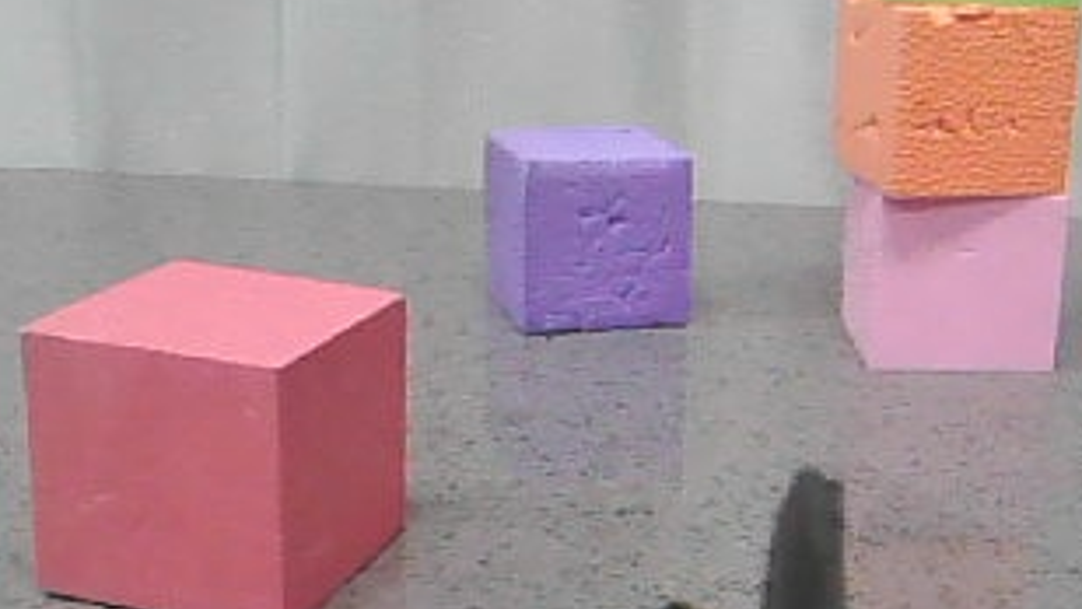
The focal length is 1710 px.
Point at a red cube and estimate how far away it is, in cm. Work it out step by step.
Pixel: (215, 404)
Edges: (33, 448), (404, 448)
Span in pixels = 404 - 33 = 371 px
Real span: about 8.0 cm
Distance from the camera = focal length * real span / span in pixels = 1710 * 8.0 / 371 = 36.9 cm
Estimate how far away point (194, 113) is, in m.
0.78
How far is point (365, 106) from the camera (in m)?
0.78
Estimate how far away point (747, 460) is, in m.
0.48
